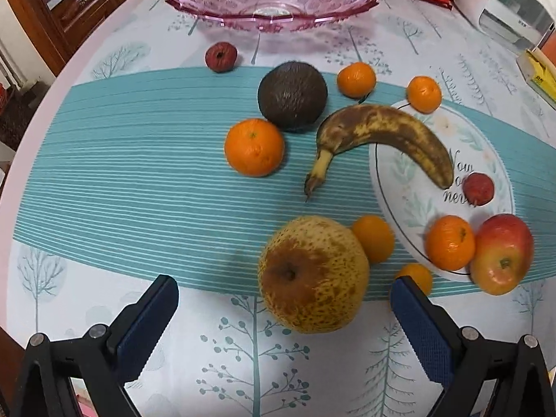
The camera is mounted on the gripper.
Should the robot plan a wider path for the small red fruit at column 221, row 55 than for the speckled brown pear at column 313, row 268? no
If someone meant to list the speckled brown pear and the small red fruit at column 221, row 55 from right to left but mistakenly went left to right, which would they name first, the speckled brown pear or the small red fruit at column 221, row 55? the small red fruit
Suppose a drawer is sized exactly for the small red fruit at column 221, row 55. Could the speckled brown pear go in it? no
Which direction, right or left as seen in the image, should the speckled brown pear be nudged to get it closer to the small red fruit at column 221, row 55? left
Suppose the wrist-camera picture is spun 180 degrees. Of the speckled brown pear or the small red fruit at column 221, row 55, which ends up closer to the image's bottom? the small red fruit
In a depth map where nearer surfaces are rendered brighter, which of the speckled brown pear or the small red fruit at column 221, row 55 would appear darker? the small red fruit
